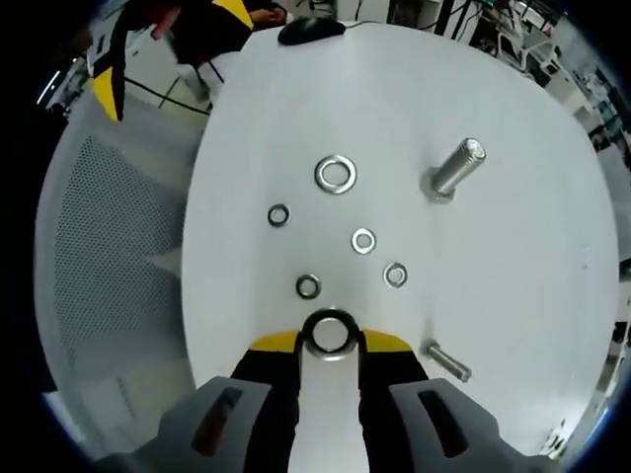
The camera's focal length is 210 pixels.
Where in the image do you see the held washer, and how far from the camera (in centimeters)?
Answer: (310, 334), 12.3 centimetres
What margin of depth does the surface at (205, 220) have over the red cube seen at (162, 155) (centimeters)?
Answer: This image doesn't seem to have a red cube in it.
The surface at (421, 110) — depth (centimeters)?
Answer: Approximately 17.5 centimetres
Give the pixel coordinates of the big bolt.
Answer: (453, 170)
